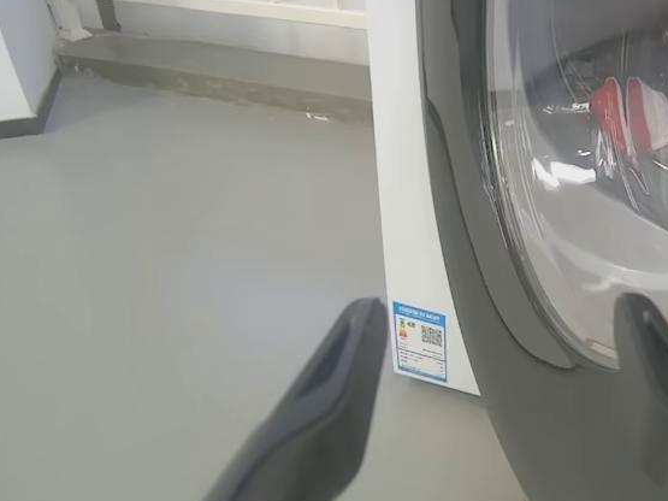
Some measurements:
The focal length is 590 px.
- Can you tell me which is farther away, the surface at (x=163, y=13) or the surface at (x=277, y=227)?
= surface at (x=163, y=13)
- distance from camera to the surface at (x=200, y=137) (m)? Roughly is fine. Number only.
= 1.6
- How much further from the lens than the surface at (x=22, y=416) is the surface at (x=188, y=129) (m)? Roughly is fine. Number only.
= 0.8
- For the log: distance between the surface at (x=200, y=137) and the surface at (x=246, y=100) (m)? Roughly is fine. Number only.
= 0.2
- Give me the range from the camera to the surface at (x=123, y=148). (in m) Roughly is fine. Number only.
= 1.6
